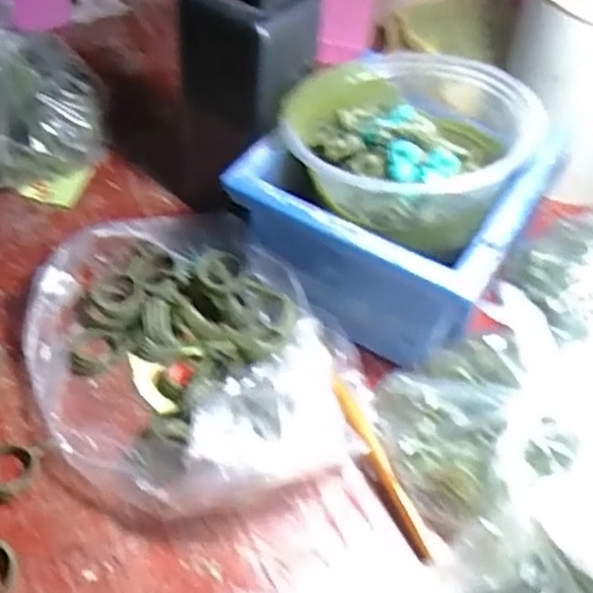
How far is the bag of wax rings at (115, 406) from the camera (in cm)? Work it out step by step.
Edge pixels: (121, 221), (228, 509)
Physical span ≈ 13.8 cm
Span in the image = √((228 − 121)² + (509 − 221)²) = 307 px
Focal length ≈ 740 px
Distance = focal length × physical span ÷ span in the image = 740 × 13.8 ÷ 307 = 33.3 cm
